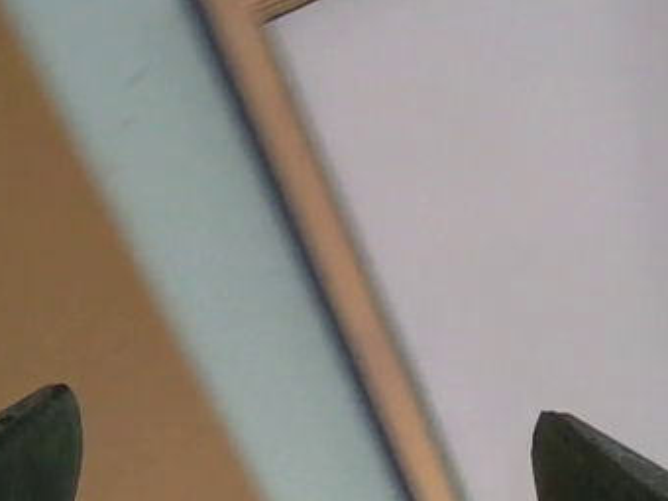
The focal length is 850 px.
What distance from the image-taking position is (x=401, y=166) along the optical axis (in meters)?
0.332

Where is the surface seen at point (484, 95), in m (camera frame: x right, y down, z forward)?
(0.060, -0.061, 0.348)

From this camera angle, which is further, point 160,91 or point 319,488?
point 319,488

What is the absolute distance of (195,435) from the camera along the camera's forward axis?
0.966 ft

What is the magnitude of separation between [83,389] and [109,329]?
0.022 m

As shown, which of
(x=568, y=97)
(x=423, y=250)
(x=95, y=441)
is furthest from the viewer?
(x=568, y=97)

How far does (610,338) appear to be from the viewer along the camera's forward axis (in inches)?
15.30

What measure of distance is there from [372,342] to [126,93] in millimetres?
127

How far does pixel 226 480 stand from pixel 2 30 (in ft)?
0.550

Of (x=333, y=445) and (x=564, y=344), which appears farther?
(x=564, y=344)

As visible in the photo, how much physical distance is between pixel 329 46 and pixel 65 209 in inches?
4.42

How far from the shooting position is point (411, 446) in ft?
1.091

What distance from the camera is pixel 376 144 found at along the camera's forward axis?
32.5cm

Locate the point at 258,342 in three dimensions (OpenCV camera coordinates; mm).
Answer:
(-28, 34, 306)

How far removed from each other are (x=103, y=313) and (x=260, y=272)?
0.192 ft

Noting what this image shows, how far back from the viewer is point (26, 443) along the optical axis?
120 millimetres

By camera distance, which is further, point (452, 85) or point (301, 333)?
point (452, 85)

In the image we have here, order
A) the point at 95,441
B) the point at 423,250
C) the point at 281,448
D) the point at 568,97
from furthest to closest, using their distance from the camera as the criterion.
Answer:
1. the point at 568,97
2. the point at 423,250
3. the point at 281,448
4. the point at 95,441

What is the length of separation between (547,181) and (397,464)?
0.136 meters

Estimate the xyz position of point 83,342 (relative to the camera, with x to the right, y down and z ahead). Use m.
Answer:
(-0.083, 0.031, 0.275)

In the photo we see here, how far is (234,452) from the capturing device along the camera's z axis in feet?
0.990

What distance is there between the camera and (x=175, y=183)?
0.290m

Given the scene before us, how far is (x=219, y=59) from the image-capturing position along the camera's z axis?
29.5 centimetres
